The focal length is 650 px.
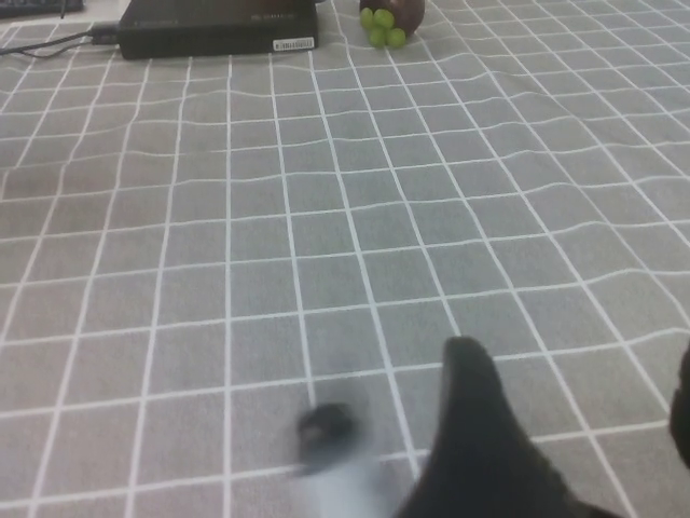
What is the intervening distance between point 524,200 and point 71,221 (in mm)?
284

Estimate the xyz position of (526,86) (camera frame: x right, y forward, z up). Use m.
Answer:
(0.160, 0.552, 0.151)

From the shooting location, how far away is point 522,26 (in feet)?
2.213

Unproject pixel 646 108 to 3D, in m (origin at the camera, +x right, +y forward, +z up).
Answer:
(0.249, 0.528, 0.127)

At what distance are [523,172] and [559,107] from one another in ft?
0.372

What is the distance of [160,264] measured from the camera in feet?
1.219

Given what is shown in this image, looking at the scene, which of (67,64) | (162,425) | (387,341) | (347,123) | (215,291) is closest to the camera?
(162,425)

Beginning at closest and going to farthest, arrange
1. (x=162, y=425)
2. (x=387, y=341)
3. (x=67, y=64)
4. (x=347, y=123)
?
(x=162, y=425)
(x=387, y=341)
(x=347, y=123)
(x=67, y=64)

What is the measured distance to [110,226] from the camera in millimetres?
403

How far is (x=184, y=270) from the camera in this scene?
0.367 metres

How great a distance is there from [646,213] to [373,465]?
0.836 ft

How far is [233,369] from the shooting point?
1.009ft

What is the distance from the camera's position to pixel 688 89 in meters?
0.557

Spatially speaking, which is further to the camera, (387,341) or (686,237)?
(686,237)

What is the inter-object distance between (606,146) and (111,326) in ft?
1.183

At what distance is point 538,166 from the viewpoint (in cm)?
44.8

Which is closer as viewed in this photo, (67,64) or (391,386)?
(391,386)

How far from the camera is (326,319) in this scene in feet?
1.087

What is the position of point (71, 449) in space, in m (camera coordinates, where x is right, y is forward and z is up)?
(-0.111, 0.276, -0.077)

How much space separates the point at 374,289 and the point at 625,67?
0.396 m

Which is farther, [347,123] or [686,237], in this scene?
[347,123]

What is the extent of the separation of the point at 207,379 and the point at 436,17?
53.5 cm

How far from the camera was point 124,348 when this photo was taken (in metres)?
0.321
